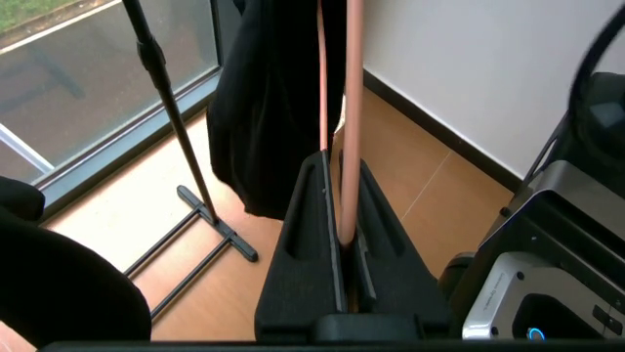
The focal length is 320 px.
**Tell me the distance from the viewpoint to pixel (509, 316). Answer in inches.**
~11.0 in

**What is the distance between the camera and pixel (466, 70), in inches?**
~50.2 in

**what is distance of pixel (480, 22) to the camera
Answer in inches.**
~44.4 in

